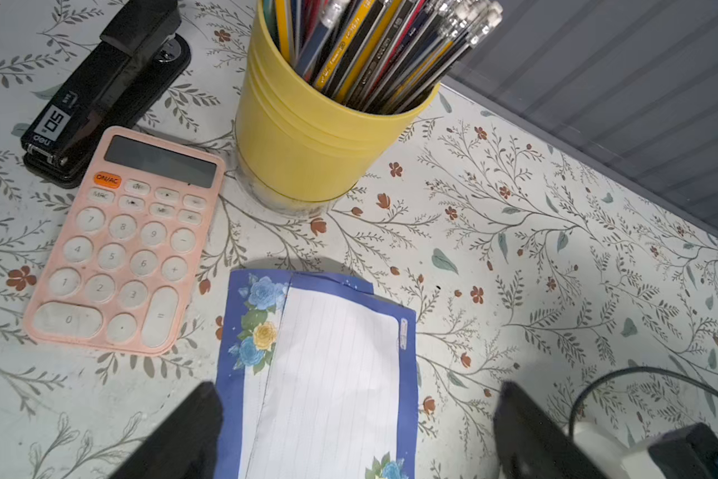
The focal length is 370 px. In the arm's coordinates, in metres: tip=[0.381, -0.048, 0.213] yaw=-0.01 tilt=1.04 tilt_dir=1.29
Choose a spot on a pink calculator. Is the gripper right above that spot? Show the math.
Pink calculator: pixel (129, 248)
Where the gripper would land: (234, 407)
Error right in the image ≈ -0.084 m
Error up in the image ≈ 0.087 m
Image right, in the arm's axes = (cos(yaw), sin(yaw)) = (cos(-0.01), sin(-0.01)) = (1.000, -0.010)
Image up, in the arm's axes = (-sin(yaw), cos(yaw)) = (0.010, 1.000)
Move = error right × image right + error up × image up = -0.084 × (1.000, -0.010) + 0.087 × (0.010, 1.000) = (-0.083, 0.088) m
Goal = tip + move = (0.381, -0.048) + (-0.083, 0.088) = (0.298, 0.040) m
Distance to move = √((-0.083)² + 0.088²) = 0.121 m
Lined up (within 0.02 m)? 0.121 ≥ 0.02, so no
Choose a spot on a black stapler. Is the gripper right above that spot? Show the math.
Black stapler: pixel (110, 80)
Where the gripper would land: (234, 407)
Error right in the image ≈ -0.119 m
Error up in the image ≈ 0.183 m
Image right, in the arm's axes = (cos(yaw), sin(yaw)) = (cos(-0.01), sin(-0.01)) = (1.000, -0.010)
Image up, in the arm's axes = (-sin(yaw), cos(yaw)) = (0.010, 1.000)
Move = error right × image right + error up × image up = -0.119 × (1.000, -0.010) + 0.183 × (0.010, 1.000) = (-0.117, 0.184) m
Goal = tip + move = (0.381, -0.048) + (-0.117, 0.184) = (0.264, 0.136) m
Distance to move = √((-0.117)² + 0.184²) = 0.218 m
Lined up (within 0.02 m)? 0.218 ≥ 0.02, so no
